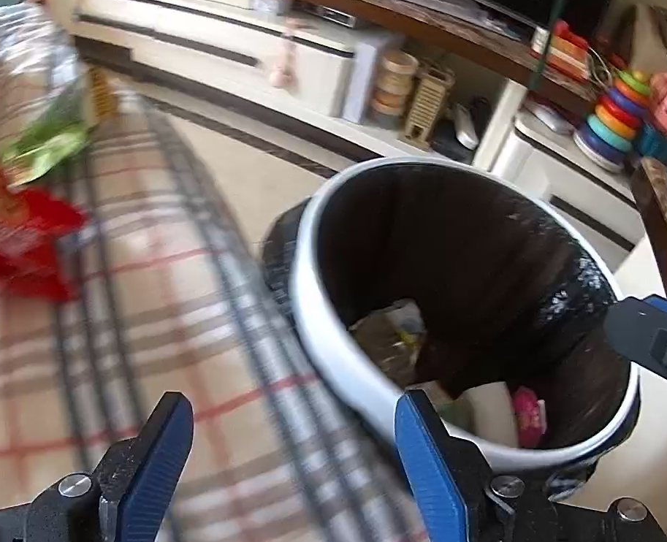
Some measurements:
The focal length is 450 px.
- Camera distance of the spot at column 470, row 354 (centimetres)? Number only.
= 35.3
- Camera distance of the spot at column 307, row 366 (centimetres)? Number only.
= 18.6
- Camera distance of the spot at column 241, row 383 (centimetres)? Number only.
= 17.4
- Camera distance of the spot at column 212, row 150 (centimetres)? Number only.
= 112.1
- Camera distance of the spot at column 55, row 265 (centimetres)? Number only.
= 16.3
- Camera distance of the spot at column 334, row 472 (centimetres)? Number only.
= 15.6
